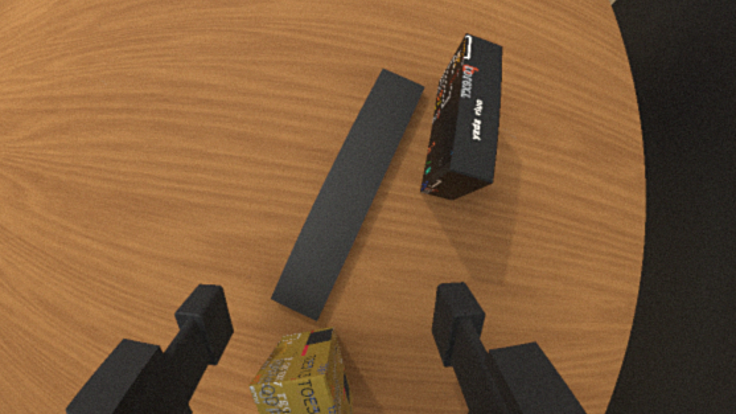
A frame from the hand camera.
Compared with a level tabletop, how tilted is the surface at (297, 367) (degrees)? 90
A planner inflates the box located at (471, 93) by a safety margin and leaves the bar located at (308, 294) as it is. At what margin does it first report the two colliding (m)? 0.01
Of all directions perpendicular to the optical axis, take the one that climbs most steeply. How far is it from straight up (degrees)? 82
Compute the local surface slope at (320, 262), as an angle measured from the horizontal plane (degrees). 0
